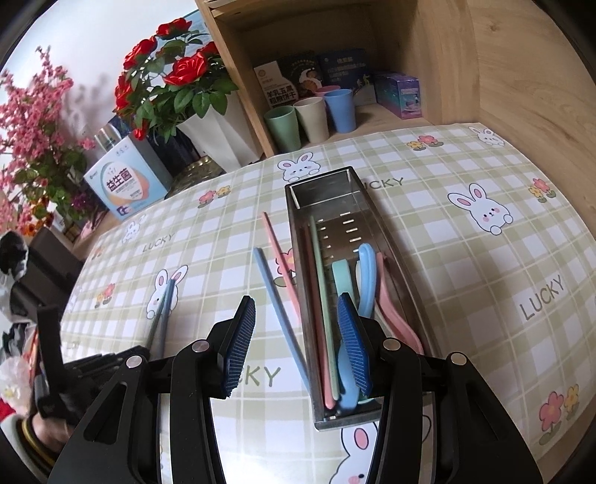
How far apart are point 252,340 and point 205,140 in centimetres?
43.1

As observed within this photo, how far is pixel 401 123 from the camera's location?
0.48 meters

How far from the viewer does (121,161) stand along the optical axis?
0.51m

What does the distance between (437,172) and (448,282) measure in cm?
20.0

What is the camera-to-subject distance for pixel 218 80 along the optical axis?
12.61 inches

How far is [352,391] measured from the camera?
13.7 centimetres

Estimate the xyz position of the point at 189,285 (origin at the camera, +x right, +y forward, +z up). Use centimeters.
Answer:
(-14.7, 30.0, -5.4)

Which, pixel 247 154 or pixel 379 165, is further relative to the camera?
pixel 247 154

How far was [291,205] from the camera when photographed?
10.91 inches

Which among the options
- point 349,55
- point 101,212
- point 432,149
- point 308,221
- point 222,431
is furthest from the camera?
point 101,212

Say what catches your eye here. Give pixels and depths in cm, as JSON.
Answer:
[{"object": "steel utensil tray", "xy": [373, 209], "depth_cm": 23.2}, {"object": "pink chopstick", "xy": [279, 257], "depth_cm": 28.2}, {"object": "blue box", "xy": [127, 182], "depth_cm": 56.5}, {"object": "checked bunny tablecloth", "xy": [484, 279], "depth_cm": 17.6}]

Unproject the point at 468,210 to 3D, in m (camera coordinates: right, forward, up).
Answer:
(0.228, 0.235, 0.048)

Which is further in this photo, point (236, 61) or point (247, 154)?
point (247, 154)

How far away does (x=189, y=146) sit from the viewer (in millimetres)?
680

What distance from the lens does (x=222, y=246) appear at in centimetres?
33.1

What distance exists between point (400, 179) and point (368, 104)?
0.48 metres

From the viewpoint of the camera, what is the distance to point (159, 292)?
1.022 ft

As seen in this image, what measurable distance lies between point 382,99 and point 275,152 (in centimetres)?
40.3
